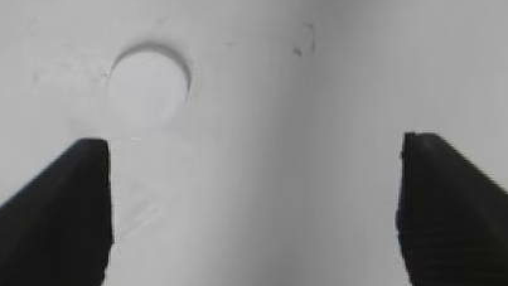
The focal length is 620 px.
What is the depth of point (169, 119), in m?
0.314
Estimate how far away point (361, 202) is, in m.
0.333
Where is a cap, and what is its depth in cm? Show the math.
Pixel: (150, 81)
Edges: (117, 115), (177, 55)
Span in pixels = sqrt((177 - 117)^2 + (115 - 55)^2) = 85 px
Actual span: about 4.2 cm
Depth = focal length * actual span / span in pixels = 620 * 4.2 / 85 = 30.6 cm
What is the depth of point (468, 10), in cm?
32.0
